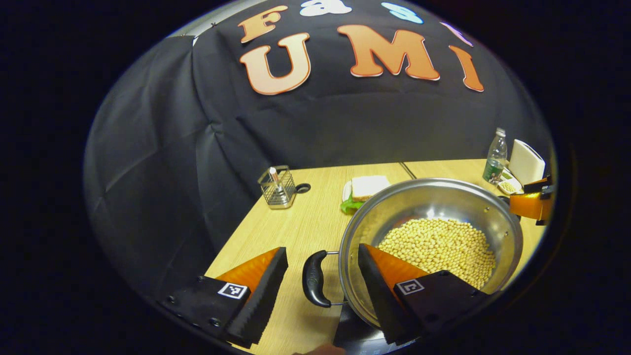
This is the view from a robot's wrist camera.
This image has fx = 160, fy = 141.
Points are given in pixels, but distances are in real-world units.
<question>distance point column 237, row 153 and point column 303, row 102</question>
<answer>Somewhere around 14.9 in.</answer>
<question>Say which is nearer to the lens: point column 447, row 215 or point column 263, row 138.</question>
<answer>Point column 447, row 215 is nearer.</answer>
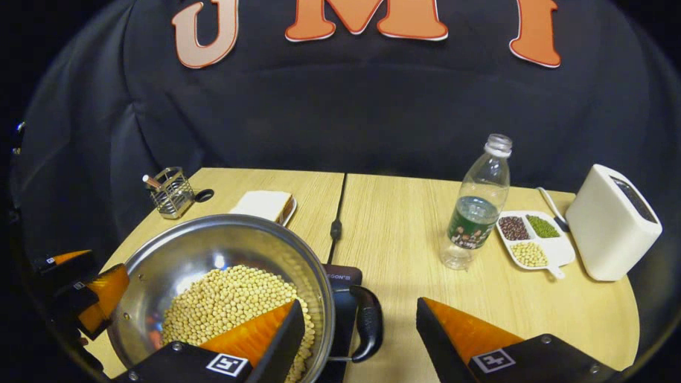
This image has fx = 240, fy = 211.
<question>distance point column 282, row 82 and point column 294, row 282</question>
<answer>Somewhere around 17.9 in.</answer>
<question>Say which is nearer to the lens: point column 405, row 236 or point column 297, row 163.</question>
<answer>Point column 405, row 236 is nearer.</answer>
